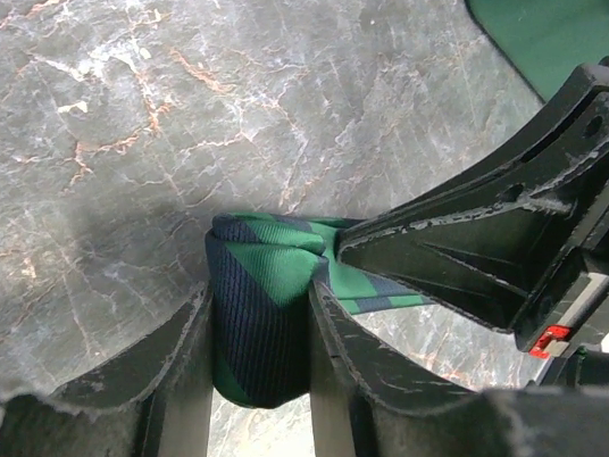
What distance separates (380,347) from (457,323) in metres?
0.251

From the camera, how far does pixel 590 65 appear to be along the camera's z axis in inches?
7.24

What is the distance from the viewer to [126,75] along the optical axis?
0.526 feet

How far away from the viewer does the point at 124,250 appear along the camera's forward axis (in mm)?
158

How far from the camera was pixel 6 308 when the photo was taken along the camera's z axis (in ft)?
0.428

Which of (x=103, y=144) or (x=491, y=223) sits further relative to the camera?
(x=491, y=223)

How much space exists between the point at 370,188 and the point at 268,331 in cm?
15.3

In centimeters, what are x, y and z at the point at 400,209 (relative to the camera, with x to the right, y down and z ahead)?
(4.1, -0.8, 21.6)

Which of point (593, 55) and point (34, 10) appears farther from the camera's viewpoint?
point (593, 55)

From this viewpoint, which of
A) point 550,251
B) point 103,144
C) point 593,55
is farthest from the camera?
point 593,55

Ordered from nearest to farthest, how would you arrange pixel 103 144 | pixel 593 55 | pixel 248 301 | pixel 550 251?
pixel 248 301, pixel 103 144, pixel 550 251, pixel 593 55

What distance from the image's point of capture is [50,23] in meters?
0.142

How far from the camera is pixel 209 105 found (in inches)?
7.30

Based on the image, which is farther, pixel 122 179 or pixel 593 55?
pixel 593 55

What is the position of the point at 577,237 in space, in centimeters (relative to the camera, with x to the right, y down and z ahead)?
(9.5, 0.3, 17.8)

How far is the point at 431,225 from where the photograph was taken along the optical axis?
0.668ft

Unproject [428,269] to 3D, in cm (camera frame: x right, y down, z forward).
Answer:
(5.4, 1.8, 21.9)

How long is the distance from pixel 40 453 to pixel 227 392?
0.094 m

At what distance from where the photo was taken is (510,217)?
0.640ft

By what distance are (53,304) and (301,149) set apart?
125 millimetres

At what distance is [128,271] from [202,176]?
1.80 inches

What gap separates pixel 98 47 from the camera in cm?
15.3

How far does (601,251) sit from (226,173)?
0.139 meters
